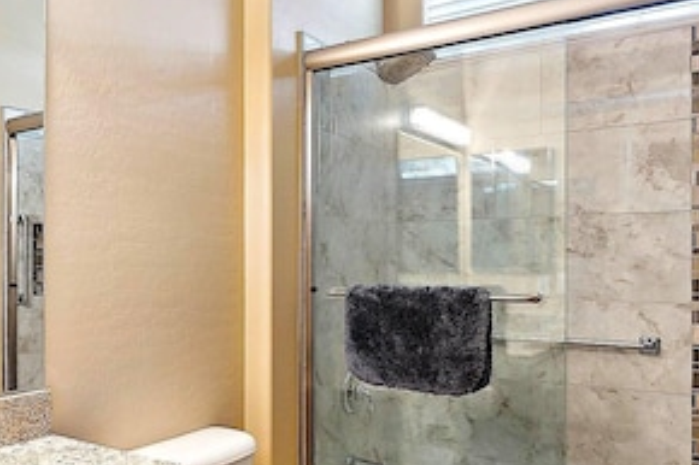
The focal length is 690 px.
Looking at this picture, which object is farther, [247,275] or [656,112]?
[656,112]

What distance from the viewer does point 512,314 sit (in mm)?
2484

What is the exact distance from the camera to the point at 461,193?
2515mm

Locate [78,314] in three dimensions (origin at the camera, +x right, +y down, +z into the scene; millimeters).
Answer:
(-624, 189, 1476)

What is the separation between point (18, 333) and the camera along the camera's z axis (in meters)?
1.30

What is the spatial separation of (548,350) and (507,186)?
1.86 ft

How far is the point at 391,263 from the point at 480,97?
0.63m

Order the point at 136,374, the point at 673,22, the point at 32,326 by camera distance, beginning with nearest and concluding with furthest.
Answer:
the point at 32,326
the point at 136,374
the point at 673,22

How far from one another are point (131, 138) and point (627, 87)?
1740 millimetres

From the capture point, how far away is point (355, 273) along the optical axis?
2.40m

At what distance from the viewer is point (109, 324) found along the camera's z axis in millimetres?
1570

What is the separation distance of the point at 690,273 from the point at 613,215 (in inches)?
11.3

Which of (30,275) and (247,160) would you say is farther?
(247,160)

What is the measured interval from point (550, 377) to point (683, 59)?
111 cm

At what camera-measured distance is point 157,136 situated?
175cm

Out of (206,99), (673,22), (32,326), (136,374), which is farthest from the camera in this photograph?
(673,22)

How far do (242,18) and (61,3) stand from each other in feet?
2.53

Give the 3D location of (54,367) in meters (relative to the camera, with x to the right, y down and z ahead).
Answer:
(-0.65, 0.30, 1.40)

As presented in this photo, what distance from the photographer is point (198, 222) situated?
75.7 inches

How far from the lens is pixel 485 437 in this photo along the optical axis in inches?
98.5

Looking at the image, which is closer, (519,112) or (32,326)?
(32,326)

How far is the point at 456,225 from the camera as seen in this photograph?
250cm

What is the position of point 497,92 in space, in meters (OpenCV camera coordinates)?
(0.46, -0.46, 2.48)
